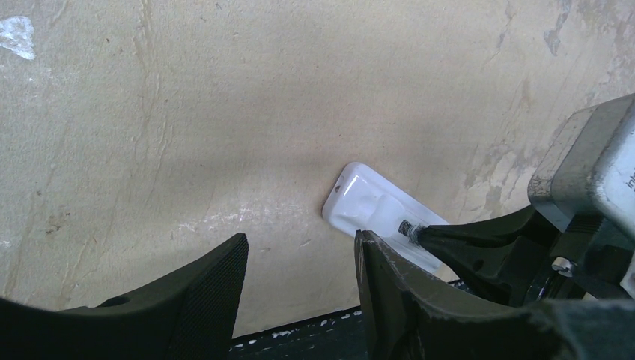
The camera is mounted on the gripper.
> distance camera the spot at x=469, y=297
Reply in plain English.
Relative to the camera, the spot at x=469, y=297 sits at a depth of 3.0 in.
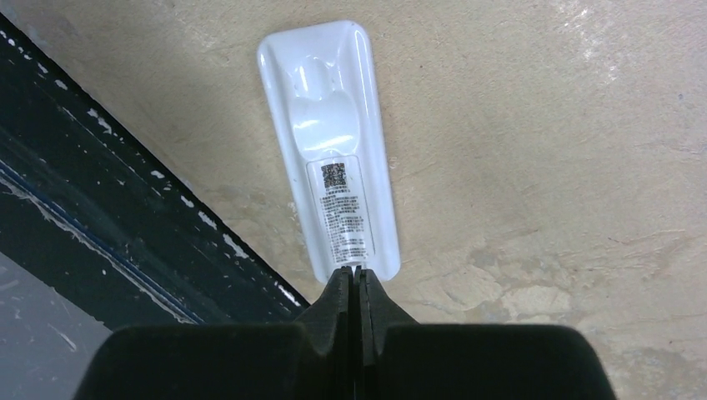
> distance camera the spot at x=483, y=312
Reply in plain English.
Relative to the camera, the spot at x=483, y=312 sits at a depth of 8.9 in.
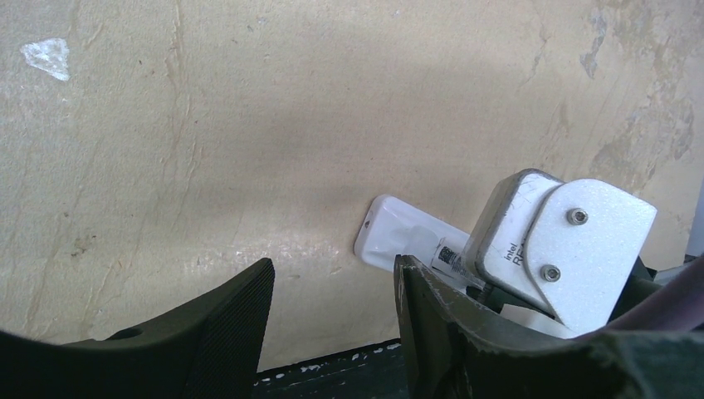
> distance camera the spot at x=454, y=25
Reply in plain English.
Relative to the camera, the spot at x=454, y=25 sits at a depth of 10.2 in.
